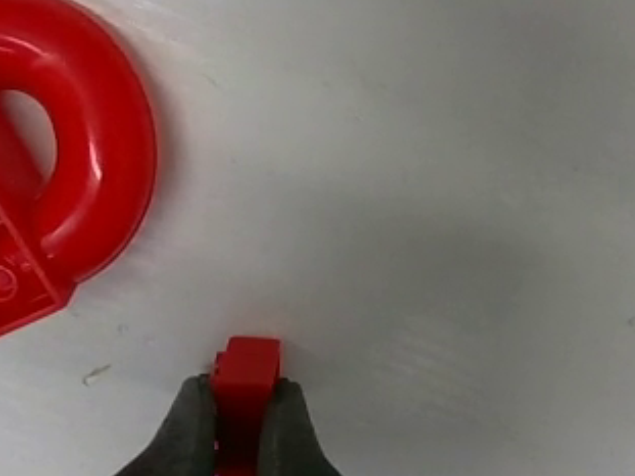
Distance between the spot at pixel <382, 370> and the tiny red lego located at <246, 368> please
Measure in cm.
2.8 cm

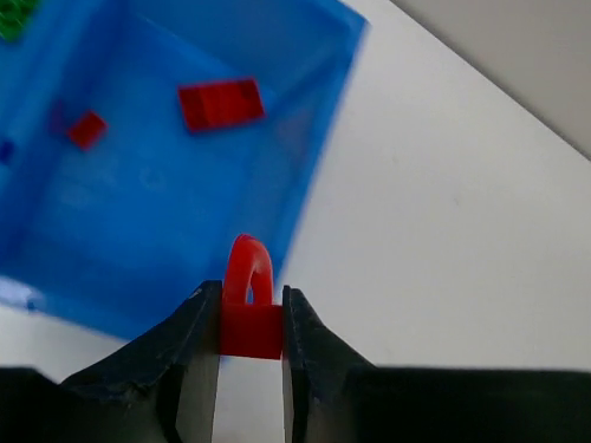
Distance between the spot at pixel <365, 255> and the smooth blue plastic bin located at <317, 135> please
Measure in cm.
16.5 cm

